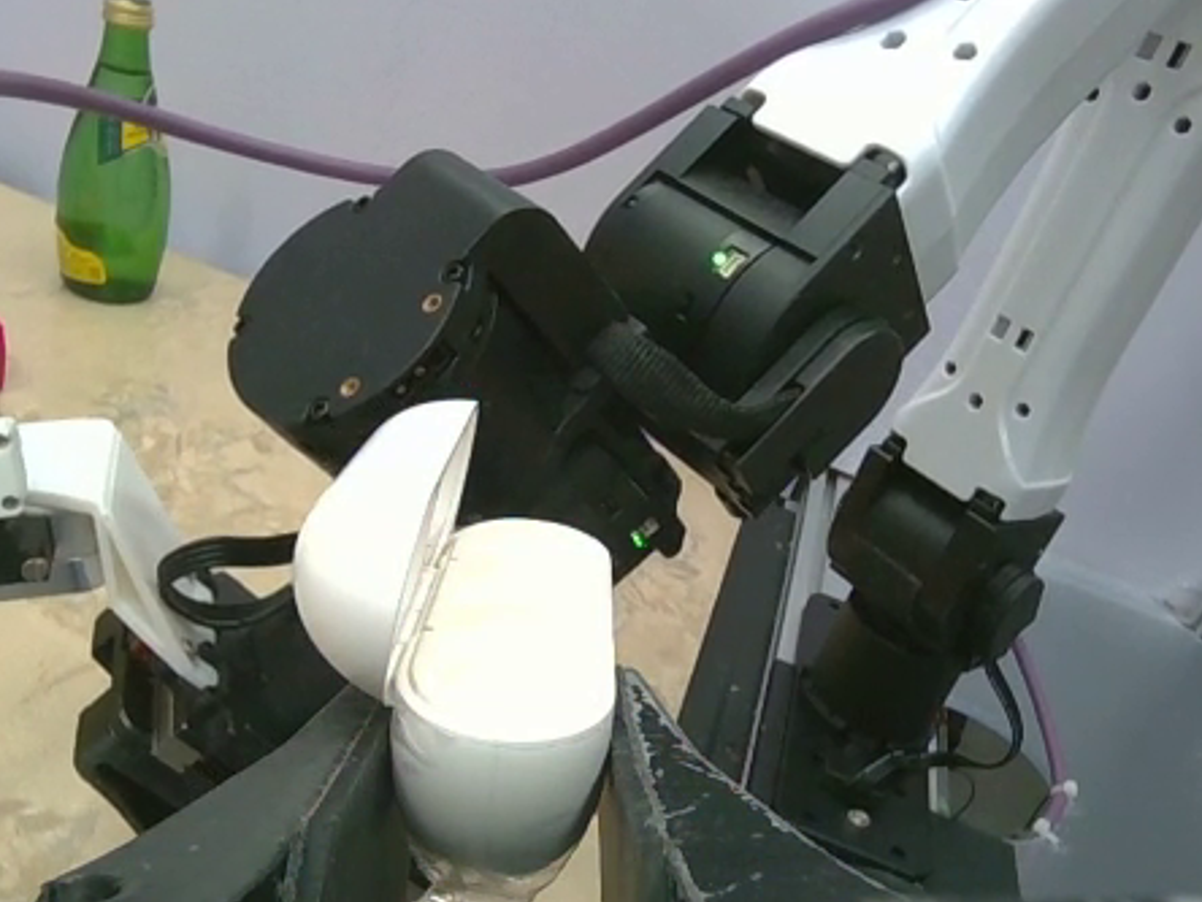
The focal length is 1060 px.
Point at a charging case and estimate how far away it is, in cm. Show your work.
Position in the image: (477, 632)
Endpoints: (375, 434), (581, 830)
Size in pixels = √((581 - 375)² + (830 - 434)²) = 446 px
Real size ≈ 5.3 cm
Depth = focal length · real size / size in pixels = 1060 · 5.3 / 446 = 12.6 cm
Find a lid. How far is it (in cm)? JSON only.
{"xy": [369, 553], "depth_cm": 11.5}
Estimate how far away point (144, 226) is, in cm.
67.8
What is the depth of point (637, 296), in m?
0.268
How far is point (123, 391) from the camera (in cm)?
60.8
